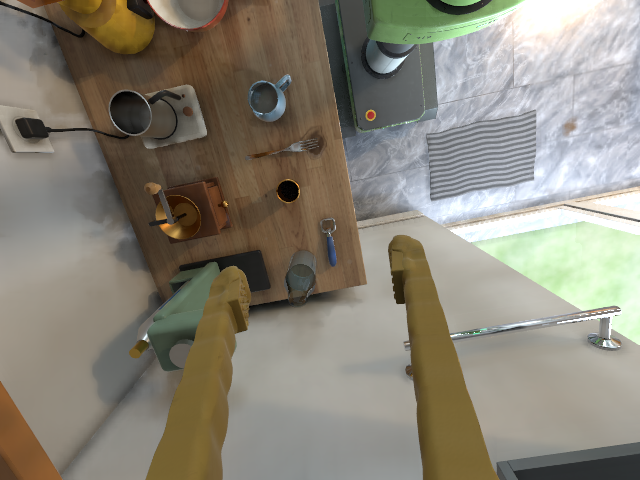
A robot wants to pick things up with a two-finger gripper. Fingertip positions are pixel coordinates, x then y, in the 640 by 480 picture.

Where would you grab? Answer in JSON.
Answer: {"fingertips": [[271, 81], [275, 121]]}

